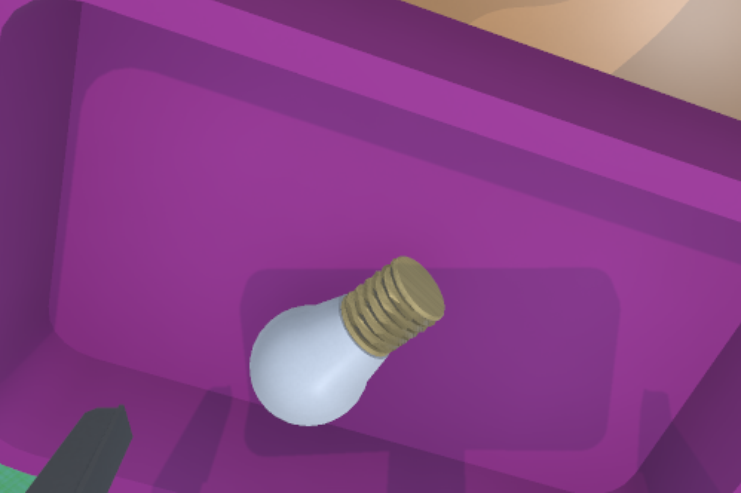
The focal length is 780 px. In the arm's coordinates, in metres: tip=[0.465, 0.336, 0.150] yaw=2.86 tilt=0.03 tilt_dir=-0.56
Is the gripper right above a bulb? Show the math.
Bulb: pixel (340, 343)
Going straight down, the gripper lands at: (447, 208)
Gap right in the picture ≈ -0.023 m
Gap up in the picture ≈ -0.022 m
Picture right, in the arm's axes = (cos(yaw), sin(yaw)) = (cos(2.86), sin(2.86)) = (-0.961, 0.278)
Picture up, in the arm's axes = (-sin(yaw), cos(yaw)) = (-0.278, -0.961)
Move = gap right × picture right + gap up × picture up = -0.023 × (-0.961, 0.278) + (-0.022) × (-0.278, -0.961) = (0.028, 0.015) m
Target = tip + move = (0.465, 0.336) + (0.028, 0.015) = (0.493, 0.351) m
Distance to move = √(0.028² + 0.015²) = 0.032 m
Lined up (within 0.02 m)? 0.032 ≥ 0.02, so no
